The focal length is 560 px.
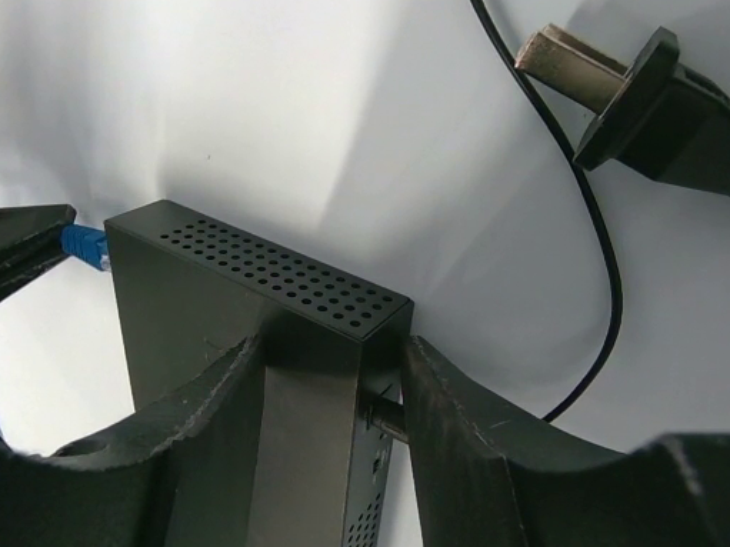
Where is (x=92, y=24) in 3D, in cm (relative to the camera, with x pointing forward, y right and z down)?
(18.1, -9.1, -8.3)

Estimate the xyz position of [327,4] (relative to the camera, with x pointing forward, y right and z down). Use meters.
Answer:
(0.130, -0.009, -0.063)

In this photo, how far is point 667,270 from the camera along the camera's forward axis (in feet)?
0.359

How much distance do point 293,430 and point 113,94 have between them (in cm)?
12.9

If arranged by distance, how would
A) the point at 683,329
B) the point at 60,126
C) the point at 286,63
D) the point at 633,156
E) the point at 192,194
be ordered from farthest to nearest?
1. the point at 60,126
2. the point at 192,194
3. the point at 286,63
4. the point at 683,329
5. the point at 633,156

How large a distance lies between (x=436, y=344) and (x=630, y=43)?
3.20 inches

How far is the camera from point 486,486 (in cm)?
6.5

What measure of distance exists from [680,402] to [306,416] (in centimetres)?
9.0

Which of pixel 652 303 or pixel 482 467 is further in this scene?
pixel 652 303

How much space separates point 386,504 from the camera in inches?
7.23

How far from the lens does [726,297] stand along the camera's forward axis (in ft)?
0.346

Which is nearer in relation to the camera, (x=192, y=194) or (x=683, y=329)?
(x=683, y=329)

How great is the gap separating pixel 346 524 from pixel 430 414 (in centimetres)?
8.2

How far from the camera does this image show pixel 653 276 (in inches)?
4.39

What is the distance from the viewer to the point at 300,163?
152mm

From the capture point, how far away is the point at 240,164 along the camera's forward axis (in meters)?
0.165

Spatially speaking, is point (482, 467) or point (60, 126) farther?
point (60, 126)

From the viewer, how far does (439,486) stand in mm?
95

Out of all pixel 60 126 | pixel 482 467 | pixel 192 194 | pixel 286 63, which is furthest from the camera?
pixel 60 126

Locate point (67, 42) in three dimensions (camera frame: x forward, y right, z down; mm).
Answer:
(192, -105, -82)

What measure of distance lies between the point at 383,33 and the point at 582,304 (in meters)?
0.074

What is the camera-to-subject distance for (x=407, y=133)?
0.428ft

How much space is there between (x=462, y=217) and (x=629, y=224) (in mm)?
35
